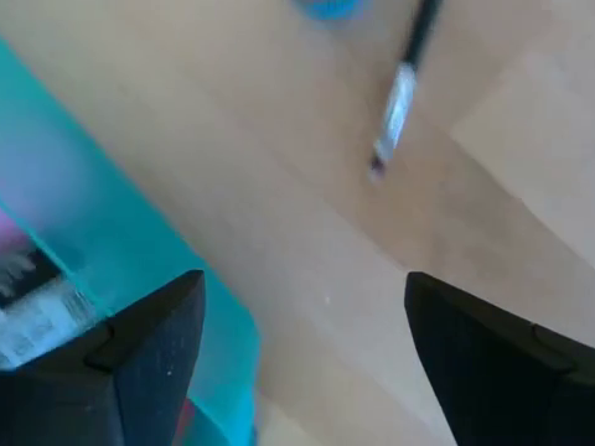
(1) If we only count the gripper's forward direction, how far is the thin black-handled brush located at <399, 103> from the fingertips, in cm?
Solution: 4.9
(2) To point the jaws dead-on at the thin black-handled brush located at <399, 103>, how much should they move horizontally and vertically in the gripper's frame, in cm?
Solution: 3.4 to the right, 4.5 up
